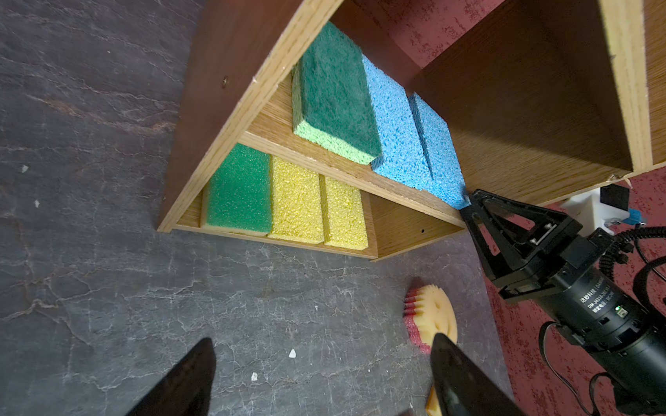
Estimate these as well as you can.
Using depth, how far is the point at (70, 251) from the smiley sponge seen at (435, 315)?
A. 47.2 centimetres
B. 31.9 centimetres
A. 47.2 centimetres
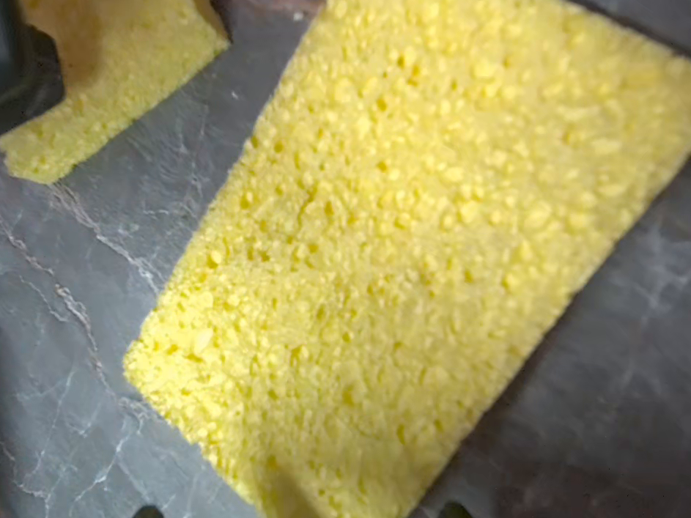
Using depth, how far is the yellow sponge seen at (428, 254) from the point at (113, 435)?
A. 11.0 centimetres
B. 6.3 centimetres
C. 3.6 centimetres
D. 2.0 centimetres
A. 11.0 centimetres
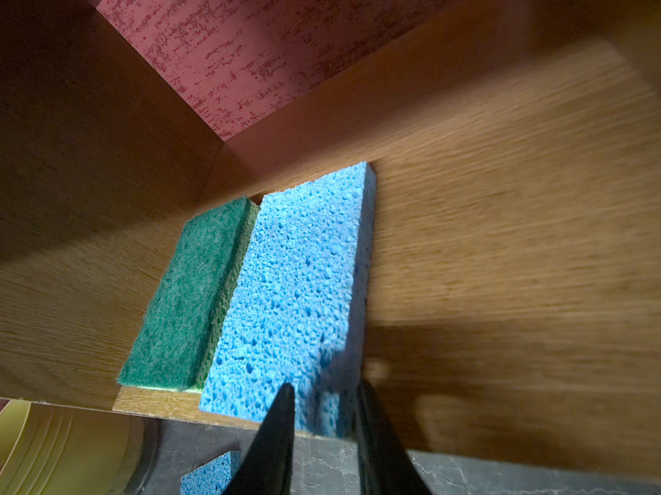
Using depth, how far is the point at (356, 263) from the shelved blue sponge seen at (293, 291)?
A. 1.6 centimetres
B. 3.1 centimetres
B. 3.1 centimetres
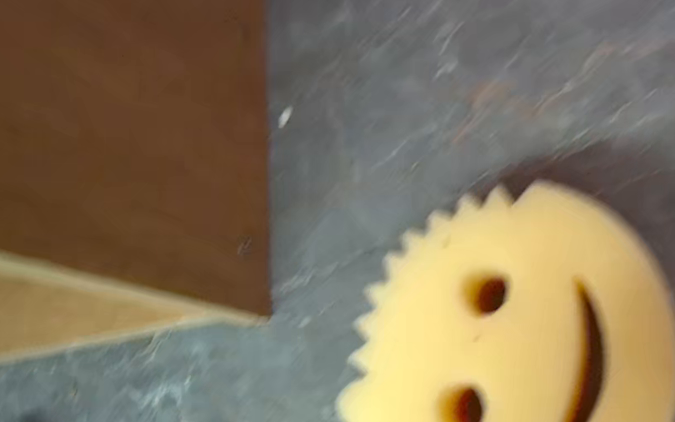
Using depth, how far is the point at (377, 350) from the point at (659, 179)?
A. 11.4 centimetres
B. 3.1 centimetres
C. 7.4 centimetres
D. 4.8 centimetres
A. 11.4 centimetres
